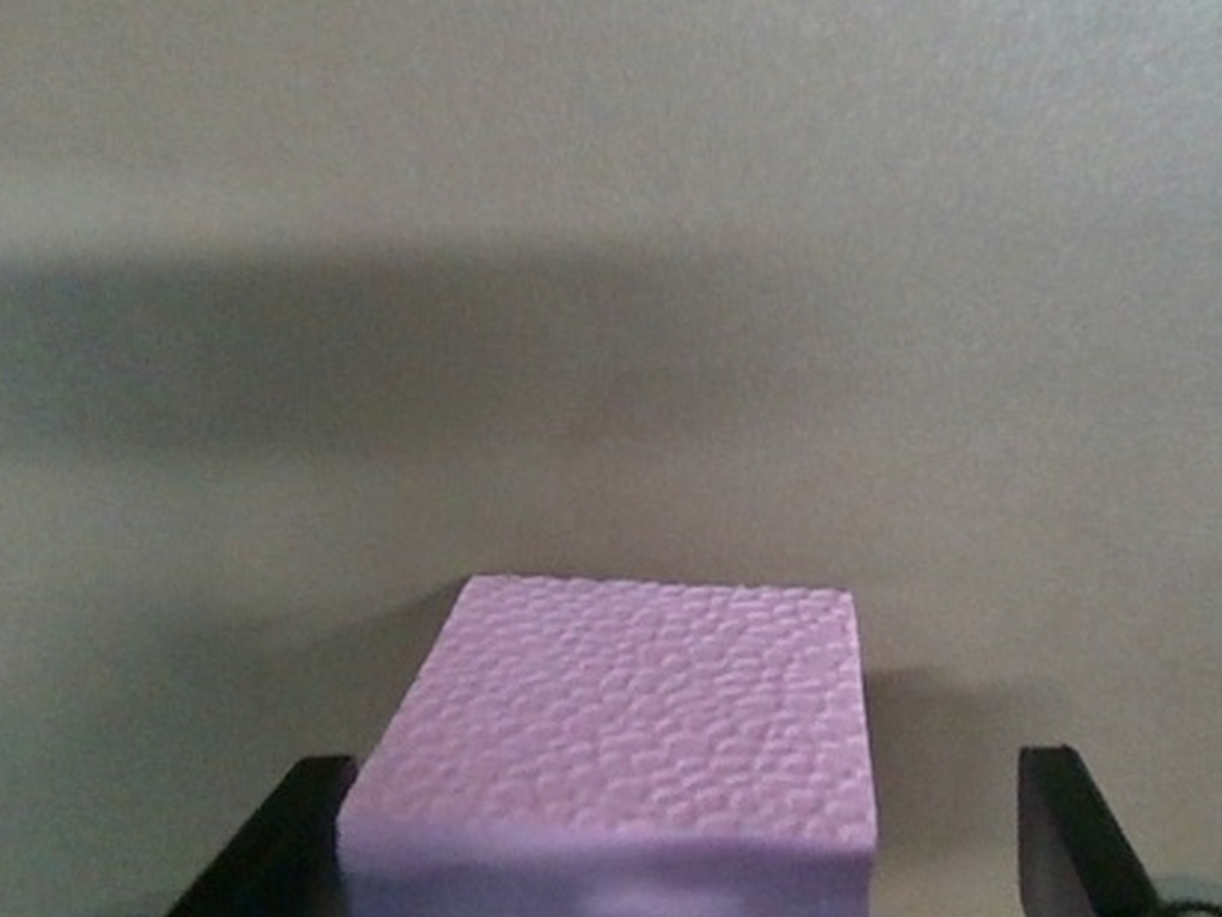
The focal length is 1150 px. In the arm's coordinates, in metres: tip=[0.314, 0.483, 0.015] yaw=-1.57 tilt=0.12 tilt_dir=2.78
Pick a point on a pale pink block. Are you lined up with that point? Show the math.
Pale pink block: pixel (630, 752)
Spot straight below the gripper: (694, 773)
Offset right in the picture ≈ -0.005 m
Offset up in the picture ≈ 0.018 m
Picture right, in the arm's axes = (cos(yaw), sin(yaw)) = (cos(-1.57), sin(-1.57)) = (0.001, -1.000)
Picture up, in the arm's axes = (-sin(yaw), cos(yaw)) = (1.000, 0.001)
Move = offset right × picture right + offset up × picture up = -0.005 × (0.001, -1.000) + 0.018 × (1.000, 0.001) = (0.018, 0.005) m
New position = tip + move = (0.314, 0.483) + (0.018, 0.005) = (0.332, 0.488) m
Distance to move = √(0.018² + 0.005²) = 0.019 m
Lined up (within 0.02 m)? 0.019 < 0.02, so yes
